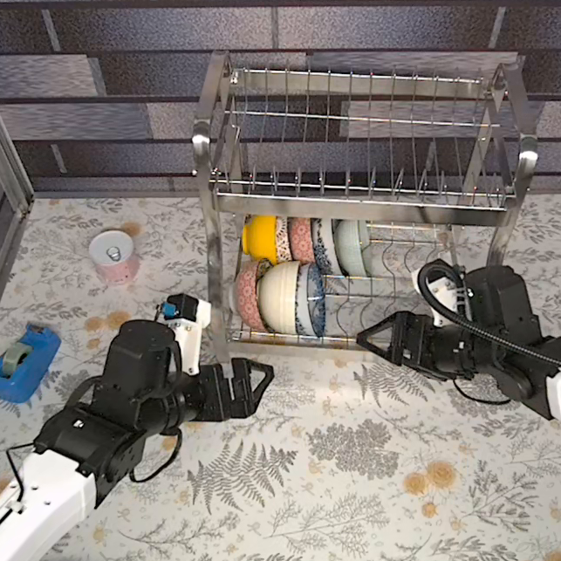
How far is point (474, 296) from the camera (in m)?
0.710
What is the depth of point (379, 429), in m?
0.935
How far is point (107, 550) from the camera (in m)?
0.831
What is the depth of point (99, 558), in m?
0.823
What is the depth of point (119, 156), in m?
1.208
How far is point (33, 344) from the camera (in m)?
0.977
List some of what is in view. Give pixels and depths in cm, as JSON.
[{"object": "pink patterned floral bowl", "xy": [247, 280], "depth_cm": 94.3}, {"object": "blue white patterned bowl", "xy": [330, 240], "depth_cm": 99.9}, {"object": "yellow bowl", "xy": [259, 234], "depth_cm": 102.4}, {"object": "pink white cup", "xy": [112, 250], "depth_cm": 107.7}, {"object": "blue tape dispenser", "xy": [28, 362], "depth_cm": 96.1}]
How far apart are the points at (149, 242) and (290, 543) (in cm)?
58.2
